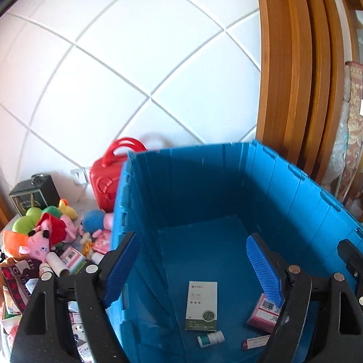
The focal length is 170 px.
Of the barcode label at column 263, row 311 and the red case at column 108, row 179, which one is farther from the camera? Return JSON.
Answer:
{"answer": "red case"}
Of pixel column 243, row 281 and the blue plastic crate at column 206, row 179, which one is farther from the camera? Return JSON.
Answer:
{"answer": "blue plastic crate at column 206, row 179"}
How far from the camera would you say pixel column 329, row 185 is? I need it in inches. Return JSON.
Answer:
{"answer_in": 30}
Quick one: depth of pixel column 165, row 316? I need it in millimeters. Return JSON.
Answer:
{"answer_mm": 251}
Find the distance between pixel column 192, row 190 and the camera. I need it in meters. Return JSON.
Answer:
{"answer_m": 0.55}
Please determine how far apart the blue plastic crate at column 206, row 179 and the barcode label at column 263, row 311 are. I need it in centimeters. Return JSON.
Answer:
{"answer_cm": 42}
